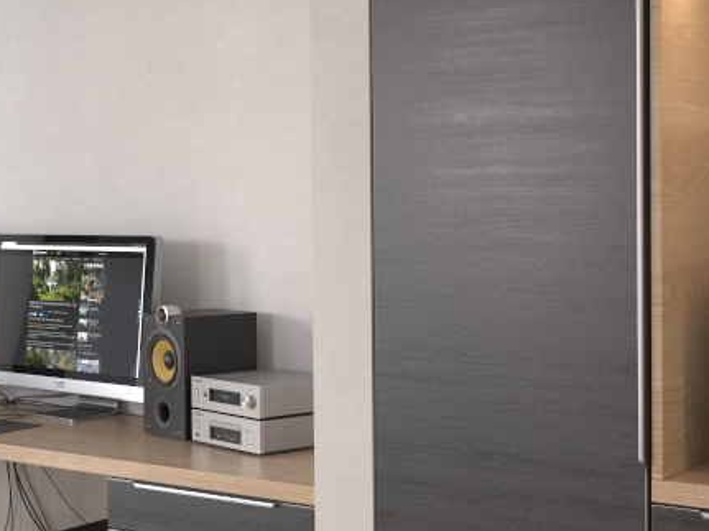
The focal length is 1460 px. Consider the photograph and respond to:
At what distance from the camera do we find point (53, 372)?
424cm

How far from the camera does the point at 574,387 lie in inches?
113

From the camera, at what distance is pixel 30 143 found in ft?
14.7

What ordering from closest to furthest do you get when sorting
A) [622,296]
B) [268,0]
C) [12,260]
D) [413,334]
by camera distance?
[622,296] < [413,334] < [268,0] < [12,260]

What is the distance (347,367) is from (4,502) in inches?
75.0

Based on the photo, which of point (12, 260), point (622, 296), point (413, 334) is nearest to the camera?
point (622, 296)

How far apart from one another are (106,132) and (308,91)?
29.1 inches

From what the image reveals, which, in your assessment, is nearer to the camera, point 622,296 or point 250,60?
point 622,296

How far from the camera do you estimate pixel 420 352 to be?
305cm

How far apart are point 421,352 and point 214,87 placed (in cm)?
133

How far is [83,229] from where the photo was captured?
437 cm

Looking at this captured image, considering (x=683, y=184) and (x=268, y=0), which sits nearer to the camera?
(x=683, y=184)

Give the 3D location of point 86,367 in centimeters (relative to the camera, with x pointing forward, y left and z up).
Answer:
(415, 77, -29)

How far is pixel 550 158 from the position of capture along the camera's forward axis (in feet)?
9.44

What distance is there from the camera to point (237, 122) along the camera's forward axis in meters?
4.03

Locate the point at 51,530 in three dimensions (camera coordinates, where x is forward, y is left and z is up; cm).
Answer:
(449, 94, -82)

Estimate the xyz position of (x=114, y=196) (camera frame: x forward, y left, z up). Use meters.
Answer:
(4.30, 0.71, 0.21)

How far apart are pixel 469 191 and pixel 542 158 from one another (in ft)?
0.56

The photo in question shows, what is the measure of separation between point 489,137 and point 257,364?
132 cm

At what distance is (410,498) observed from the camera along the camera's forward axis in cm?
308

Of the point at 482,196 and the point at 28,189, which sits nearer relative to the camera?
the point at 482,196

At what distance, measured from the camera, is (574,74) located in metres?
2.84

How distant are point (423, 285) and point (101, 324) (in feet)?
4.55
